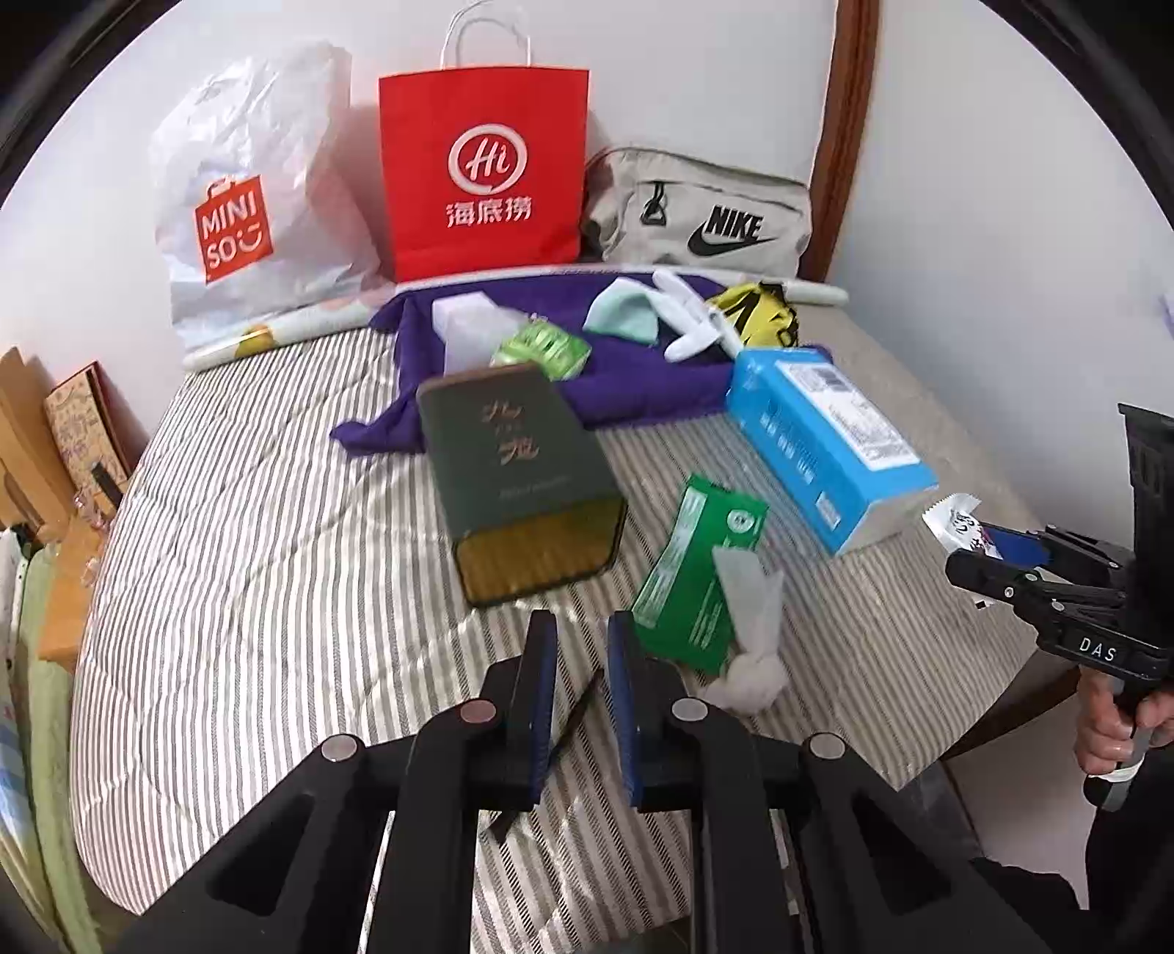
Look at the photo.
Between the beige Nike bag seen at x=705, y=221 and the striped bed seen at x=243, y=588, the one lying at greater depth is the beige Nike bag.
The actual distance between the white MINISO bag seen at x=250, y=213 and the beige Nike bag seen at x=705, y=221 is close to 51.9 cm.
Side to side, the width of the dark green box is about 8.0 cm.
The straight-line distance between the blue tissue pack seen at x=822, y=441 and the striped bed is 36.4 cm.
